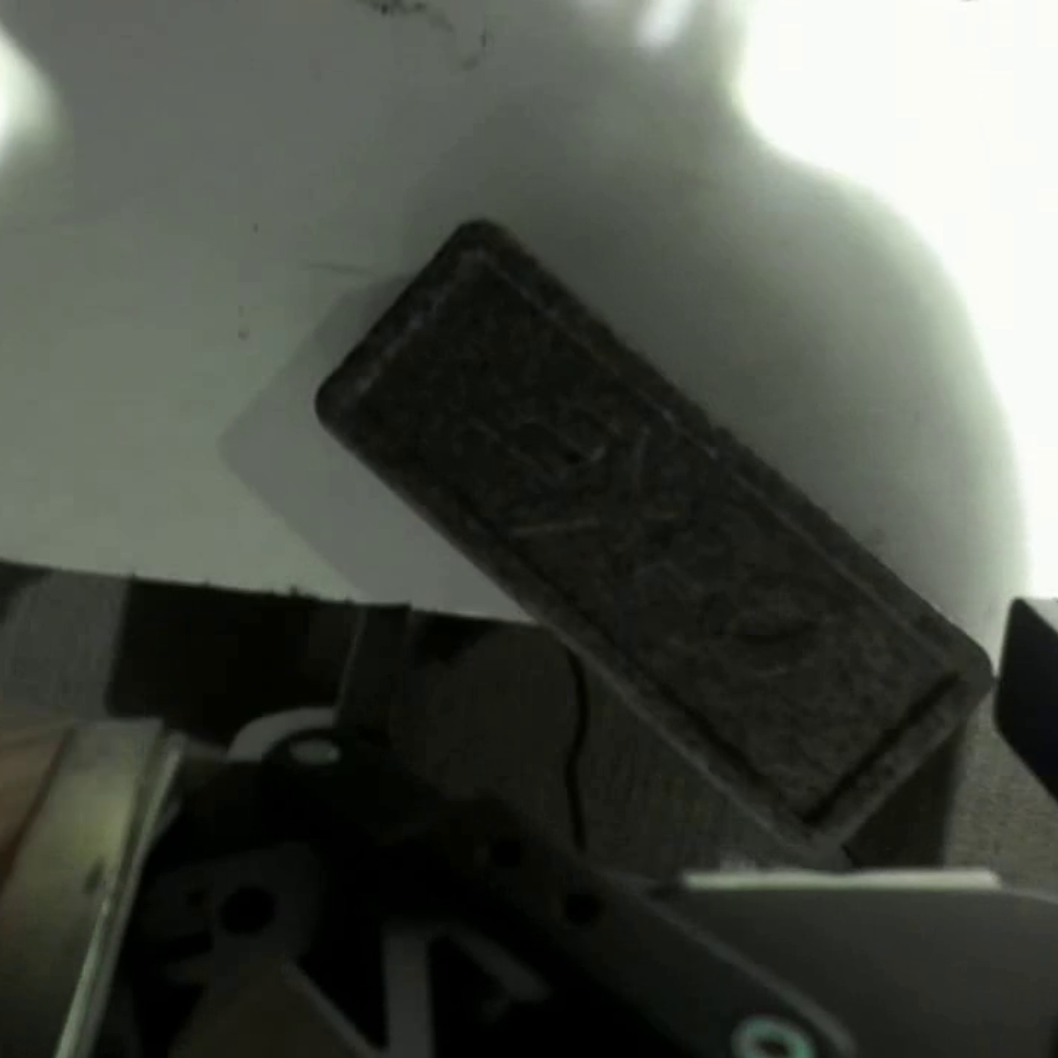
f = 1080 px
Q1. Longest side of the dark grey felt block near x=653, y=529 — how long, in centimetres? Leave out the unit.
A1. 12.0

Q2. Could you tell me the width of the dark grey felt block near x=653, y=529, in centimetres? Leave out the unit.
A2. 4.6

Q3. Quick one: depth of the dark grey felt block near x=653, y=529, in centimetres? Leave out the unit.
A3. 18.7

